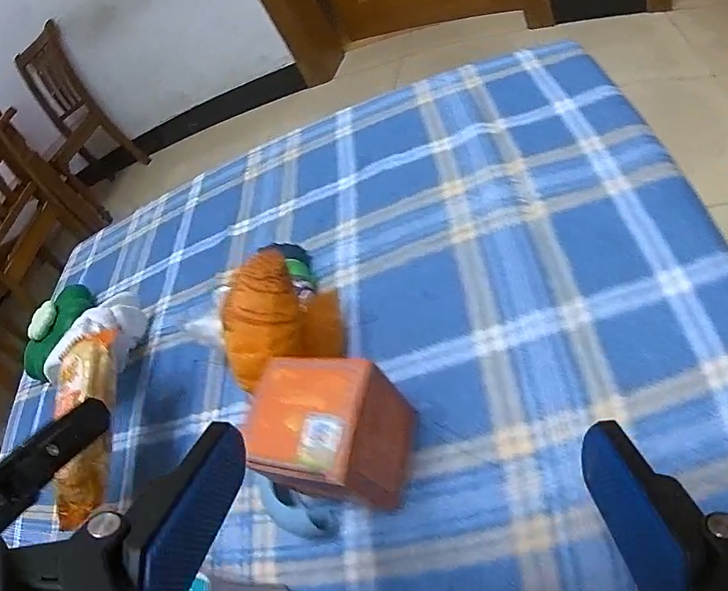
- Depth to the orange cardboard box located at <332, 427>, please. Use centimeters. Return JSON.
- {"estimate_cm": 15.1}
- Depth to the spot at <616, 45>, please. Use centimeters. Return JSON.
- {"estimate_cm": 120.9}
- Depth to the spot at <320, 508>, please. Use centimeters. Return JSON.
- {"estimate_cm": 19.0}
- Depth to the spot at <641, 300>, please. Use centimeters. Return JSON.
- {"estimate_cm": 17.8}
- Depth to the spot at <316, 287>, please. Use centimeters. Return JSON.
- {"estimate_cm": 26.4}
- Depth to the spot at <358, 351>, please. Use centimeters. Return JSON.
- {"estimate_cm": 23.0}
